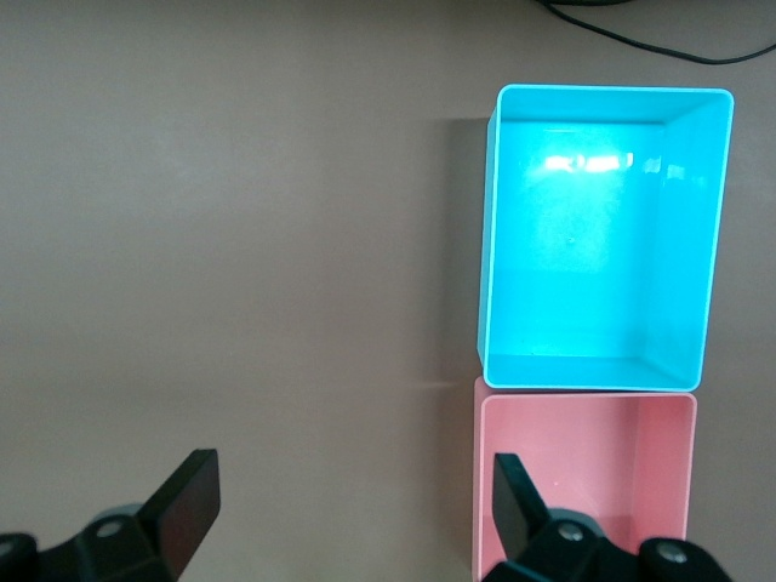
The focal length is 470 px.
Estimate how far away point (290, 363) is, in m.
0.62
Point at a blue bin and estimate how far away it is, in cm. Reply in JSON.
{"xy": [604, 176], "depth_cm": 58.4}
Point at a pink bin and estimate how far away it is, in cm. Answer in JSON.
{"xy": [608, 455], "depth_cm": 63.0}
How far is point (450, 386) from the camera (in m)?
0.62
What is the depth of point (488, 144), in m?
0.56
